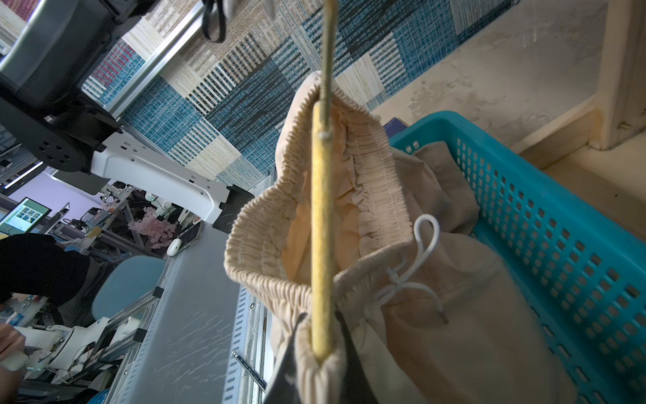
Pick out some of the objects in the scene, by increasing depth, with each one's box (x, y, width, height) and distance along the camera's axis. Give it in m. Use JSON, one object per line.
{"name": "white computer mouse", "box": [167, 238, 15, 19], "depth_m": 0.824}
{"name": "blue chair", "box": [92, 256, 74, 63], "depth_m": 1.265}

